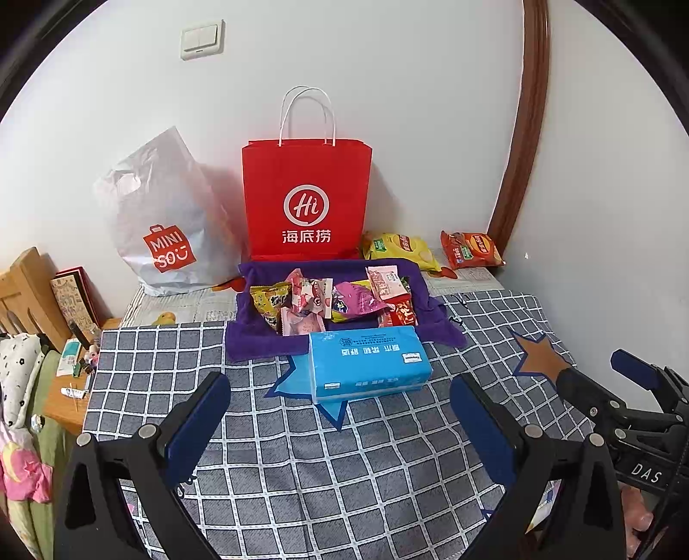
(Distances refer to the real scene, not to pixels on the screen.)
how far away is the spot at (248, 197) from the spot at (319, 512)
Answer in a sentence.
The distance of the spot at (319, 512) from the spot at (248, 197) is about 48.7 cm.
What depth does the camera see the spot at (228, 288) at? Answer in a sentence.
Measured from the camera, the spot at (228, 288) is 50.8 cm away.
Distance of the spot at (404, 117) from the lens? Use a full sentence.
The distance from the camera to the spot at (404, 117) comes out to 47.0 cm.
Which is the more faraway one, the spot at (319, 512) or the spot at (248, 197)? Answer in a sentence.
Of the pair the spot at (319, 512) and the spot at (248, 197), the one farther out is the spot at (248, 197).
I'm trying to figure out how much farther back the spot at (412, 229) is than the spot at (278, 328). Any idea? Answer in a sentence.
Compared with the spot at (278, 328), the spot at (412, 229) is farther from the lens by 25.7 cm.
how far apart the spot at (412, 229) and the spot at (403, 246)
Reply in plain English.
Straight-line distance, the spot at (412, 229) to the spot at (403, 246): 9.5 cm.
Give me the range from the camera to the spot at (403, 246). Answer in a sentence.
In this image, the depth of the spot at (403, 246) is roughly 60.9 cm.
